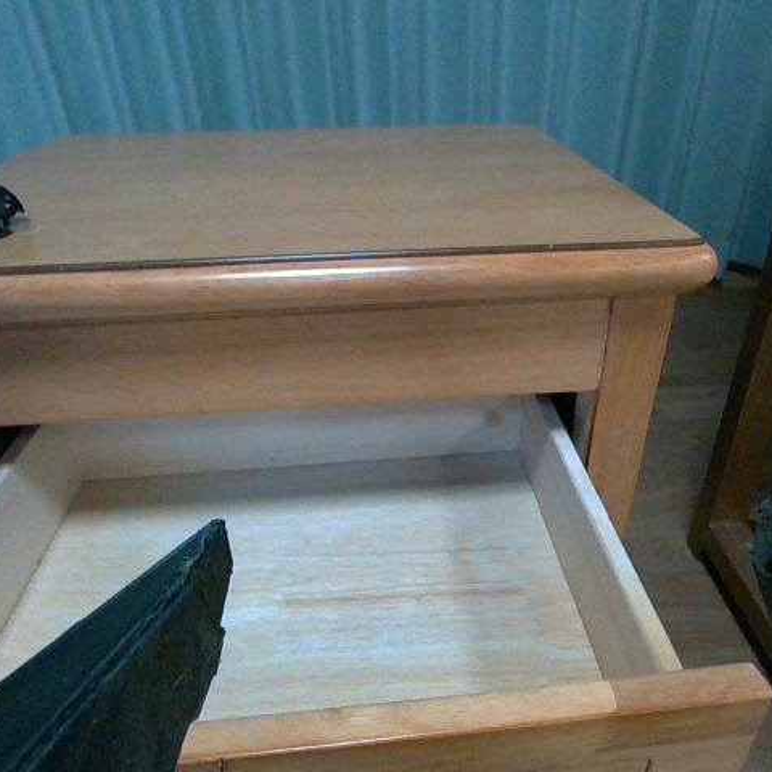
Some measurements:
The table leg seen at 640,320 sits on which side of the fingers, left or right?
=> right
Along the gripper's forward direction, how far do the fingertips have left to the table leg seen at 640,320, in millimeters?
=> about 258 millimeters
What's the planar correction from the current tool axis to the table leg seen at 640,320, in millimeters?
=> 111 millimeters to the right / 75 millimeters down
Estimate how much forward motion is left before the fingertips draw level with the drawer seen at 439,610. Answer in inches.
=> about 7.3 inches
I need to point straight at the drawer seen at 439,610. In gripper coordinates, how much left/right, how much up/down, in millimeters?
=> 2 millimeters to the left / 228 millimeters down
